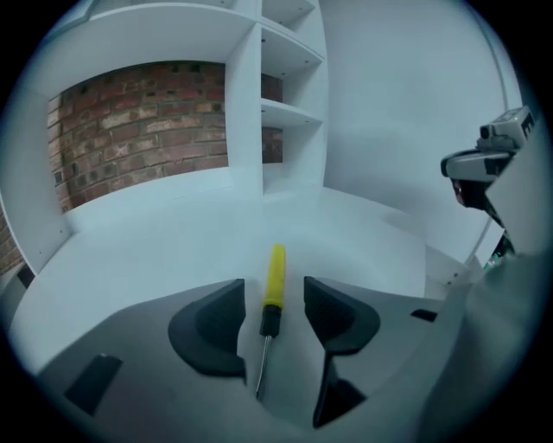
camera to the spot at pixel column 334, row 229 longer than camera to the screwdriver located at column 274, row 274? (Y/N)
Y.
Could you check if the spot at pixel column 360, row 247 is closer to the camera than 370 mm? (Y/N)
Y.
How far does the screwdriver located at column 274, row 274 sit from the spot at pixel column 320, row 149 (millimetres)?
It's about 470 mm.
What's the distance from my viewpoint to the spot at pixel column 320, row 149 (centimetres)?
43.1 cm from the camera.
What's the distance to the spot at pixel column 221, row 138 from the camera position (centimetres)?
Close to 46.8 cm.
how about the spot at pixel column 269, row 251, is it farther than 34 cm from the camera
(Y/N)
N.
